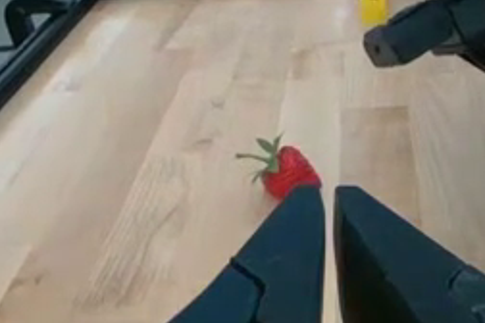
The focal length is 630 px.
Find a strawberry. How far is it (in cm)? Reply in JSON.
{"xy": [289, 172], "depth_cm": 37.2}
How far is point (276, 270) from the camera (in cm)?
7.3
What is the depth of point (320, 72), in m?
0.516
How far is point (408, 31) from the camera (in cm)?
30.5
